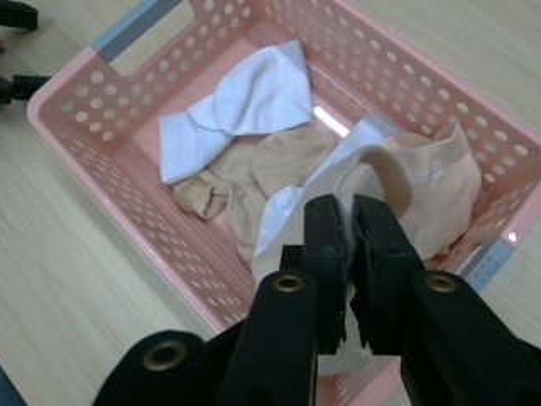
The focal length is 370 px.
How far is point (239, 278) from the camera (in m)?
0.29
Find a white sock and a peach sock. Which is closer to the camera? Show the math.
White sock: pixel (251, 93), depth ≈ 30.7 cm
Peach sock: pixel (437, 181), depth ≈ 23.5 cm
Comparison: 23.5 < 30.7
Closer: peach sock
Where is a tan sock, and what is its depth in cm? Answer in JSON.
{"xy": [256, 173], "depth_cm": 28.7}
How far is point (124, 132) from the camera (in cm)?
31.9
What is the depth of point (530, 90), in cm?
31.3
